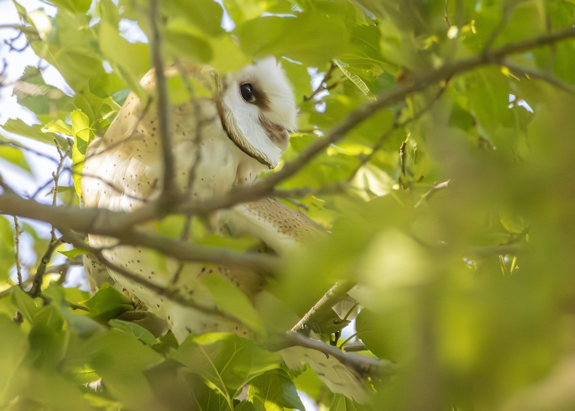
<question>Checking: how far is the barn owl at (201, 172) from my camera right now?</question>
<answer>The range from the camera to the barn owl at (201, 172) is 64.4 centimetres.</answer>
